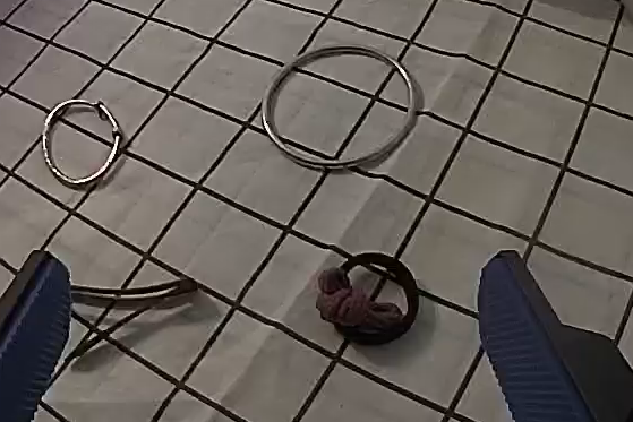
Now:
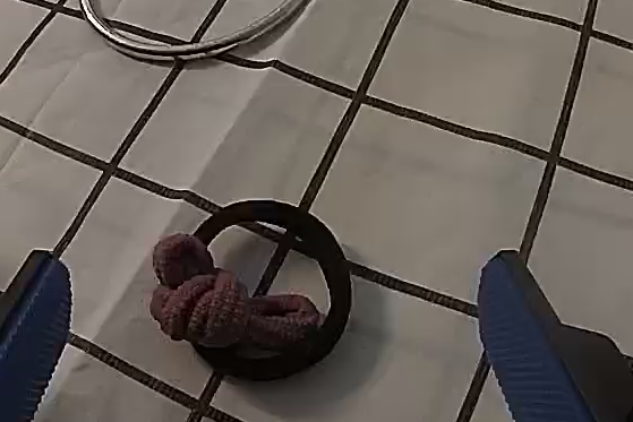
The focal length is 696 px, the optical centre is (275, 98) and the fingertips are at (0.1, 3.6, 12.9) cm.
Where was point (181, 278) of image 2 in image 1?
[334, 289]
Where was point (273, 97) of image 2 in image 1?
[382, 196]
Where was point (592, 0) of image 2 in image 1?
[571, 149]
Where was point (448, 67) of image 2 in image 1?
[482, 185]
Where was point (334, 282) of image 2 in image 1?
[410, 299]
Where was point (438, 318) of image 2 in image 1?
[463, 322]
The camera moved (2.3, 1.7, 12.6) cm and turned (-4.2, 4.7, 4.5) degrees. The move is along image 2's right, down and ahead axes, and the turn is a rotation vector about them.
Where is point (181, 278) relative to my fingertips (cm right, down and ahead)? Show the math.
Same point in image 1: (334, 289)
Lens distortion: small
Without the rotation = (334, 289) rotated by (4.2, -4.7, -4.5) degrees = (289, 232)
Parallax in x = 289 - 181 = 108 px
Pixels from centre = 289 - 275 = 14 px
Depth = (focal length * move right - pixels from centre * move ahead) / parallax = (696 * 2.3 - 14 * 12.6) / 108 = (1600.8 - 176.4) / 108 = 1424.4 / 108 = 13.2 cm
Right of the camera = (x - centre x) * depth / focal length = (181 - 275) * 13.2 / 696 = -1.8 cm
Down from the camera = (y - centre y) * depth / focal length = (278 - 98) * 13.2 / 696 = 3.4 cm
Offset = (right, down, depth) - fingertips = (-1.8, 3.4, 13.2) - (0.1, 3.6, 12.9) = (-1.9, -0.2, 0.3) cm
Between the fingers? yes
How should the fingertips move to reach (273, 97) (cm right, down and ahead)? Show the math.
Same point in image 1: (382, 196)
Lens distortion: small
Without the rotation = (382, 196) rotated by (4.2, -4.7, -4.5) degrees = (329, 137)
Parallax in x = 329 - 273 = 56 px
Pixels from centre = 329 - 275 = 54 px
Depth = (focal length * move right - pixels from centre * move ahead) / parallax = (696 * 2.3 - 54 * 12.6) / 56 = (1600.8 - 680.4) / 56 = 920.4 / 56 = 16.4 cm
Right of the camera = (x - centre x) * depth / focal length = (273 - 275) * 16.4 / 696 = 0.0 cm
Down from the camera = (y - centre y) * depth / focal length = (97 - 98) * 16.4 / 696 = 0.0 cm
Offset = (right, down, depth) - fingertips = (0.0, 0.0, 16.4) - (0.1, 3.6, 12.9) = (-0.1, -3.6, 3.5) cm
Between the fingers? no
